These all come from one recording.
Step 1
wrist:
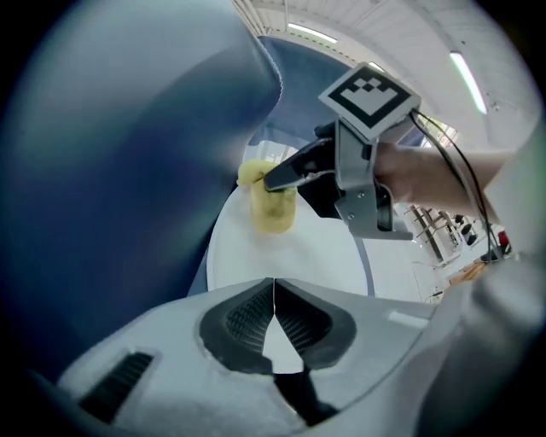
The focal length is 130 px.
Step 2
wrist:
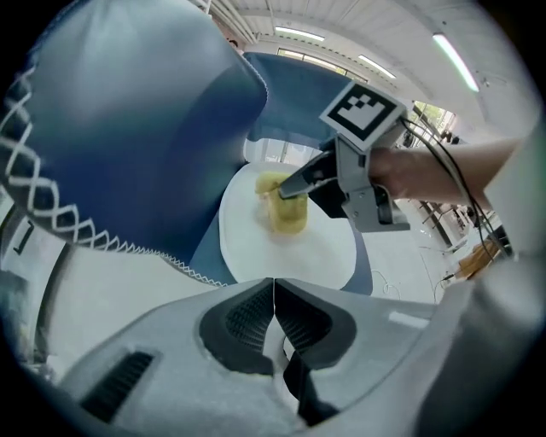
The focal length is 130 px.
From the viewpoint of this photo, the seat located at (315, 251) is 9.1 inches away.
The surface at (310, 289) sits 3.2 inches from the camera.
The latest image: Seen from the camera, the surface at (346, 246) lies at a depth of 9.9 inches.
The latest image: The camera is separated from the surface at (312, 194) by 7.4 inches.
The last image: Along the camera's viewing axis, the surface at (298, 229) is 8.2 inches out.
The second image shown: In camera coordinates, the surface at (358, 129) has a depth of 3.6 inches.
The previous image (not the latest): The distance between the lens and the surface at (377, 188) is 3.7 inches.
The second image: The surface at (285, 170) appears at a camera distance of 15.5 inches.
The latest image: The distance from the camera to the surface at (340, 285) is 7.8 inches.
